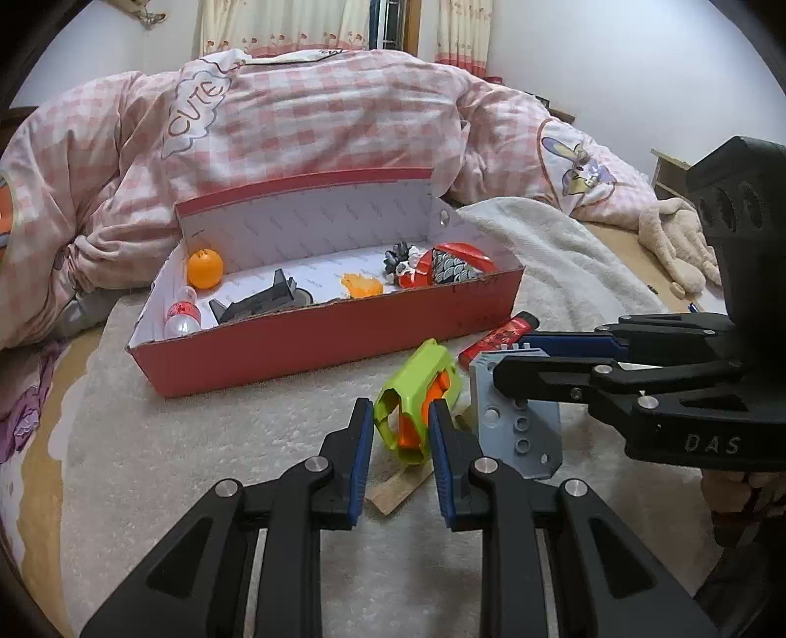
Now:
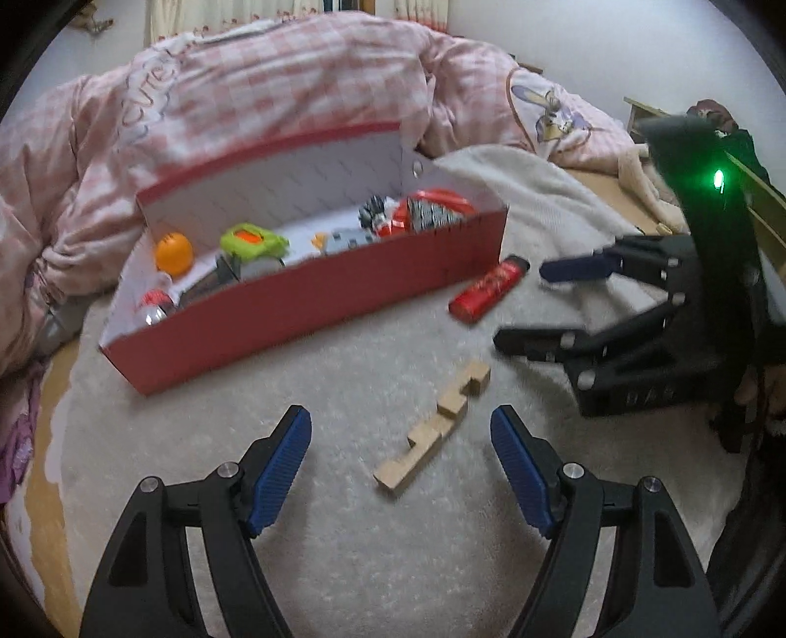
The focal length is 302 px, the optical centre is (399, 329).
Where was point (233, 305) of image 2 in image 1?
[262, 332]
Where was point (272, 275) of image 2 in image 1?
[302, 309]
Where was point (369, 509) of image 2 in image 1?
[363, 531]
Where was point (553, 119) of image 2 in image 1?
[579, 173]
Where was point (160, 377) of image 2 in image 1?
[182, 384]
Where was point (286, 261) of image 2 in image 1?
[315, 297]
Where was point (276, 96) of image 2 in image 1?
[318, 130]
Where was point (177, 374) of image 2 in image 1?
[198, 384]
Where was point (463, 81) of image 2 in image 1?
[496, 130]
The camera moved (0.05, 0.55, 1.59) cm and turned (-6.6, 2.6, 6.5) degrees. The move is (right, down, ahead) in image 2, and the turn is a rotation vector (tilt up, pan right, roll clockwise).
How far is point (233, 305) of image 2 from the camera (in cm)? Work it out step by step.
Same point in image 1: (262, 332)
Lens distortion: too large to triangulate
Depth ≈ 13.9 cm
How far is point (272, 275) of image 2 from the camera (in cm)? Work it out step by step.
Same point in image 1: (302, 309)
Lens distortion: too large to triangulate
Depth ≈ 13.9 cm
